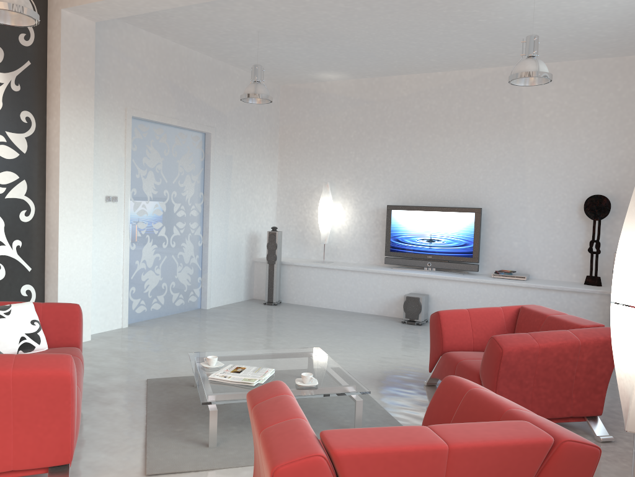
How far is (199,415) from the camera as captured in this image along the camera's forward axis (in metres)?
3.85

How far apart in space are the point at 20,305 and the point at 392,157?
5.68m

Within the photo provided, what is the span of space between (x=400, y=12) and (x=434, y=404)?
14.0 feet

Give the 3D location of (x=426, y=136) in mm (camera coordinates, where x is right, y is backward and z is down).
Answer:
(1598, -8030, -1480)

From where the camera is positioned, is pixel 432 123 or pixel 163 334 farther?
pixel 432 123

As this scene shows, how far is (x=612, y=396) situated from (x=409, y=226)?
12.6 ft

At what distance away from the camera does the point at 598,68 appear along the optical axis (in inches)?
274

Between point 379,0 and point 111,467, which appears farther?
point 379,0

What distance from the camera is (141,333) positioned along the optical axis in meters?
6.22

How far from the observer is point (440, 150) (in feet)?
26.0

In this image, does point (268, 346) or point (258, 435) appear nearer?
point (258, 435)

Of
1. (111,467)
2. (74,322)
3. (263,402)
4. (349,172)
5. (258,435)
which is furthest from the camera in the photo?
(349,172)

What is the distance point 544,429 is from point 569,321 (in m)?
2.28

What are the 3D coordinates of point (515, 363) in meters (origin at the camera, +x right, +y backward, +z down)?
(1.28, -3.56, 0.81)

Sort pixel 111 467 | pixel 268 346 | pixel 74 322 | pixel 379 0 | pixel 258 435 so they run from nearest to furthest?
1. pixel 258 435
2. pixel 111 467
3. pixel 74 322
4. pixel 379 0
5. pixel 268 346

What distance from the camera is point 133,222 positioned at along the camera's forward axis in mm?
6622

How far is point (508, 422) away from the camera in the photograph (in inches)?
78.4

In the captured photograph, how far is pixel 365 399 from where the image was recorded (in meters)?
4.29

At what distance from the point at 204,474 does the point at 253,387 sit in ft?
2.32

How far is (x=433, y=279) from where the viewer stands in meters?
7.43

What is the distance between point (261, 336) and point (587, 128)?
487 centimetres

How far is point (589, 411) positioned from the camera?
147 inches

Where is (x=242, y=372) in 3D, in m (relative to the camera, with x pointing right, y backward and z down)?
(-0.52, -3.82, 0.93)
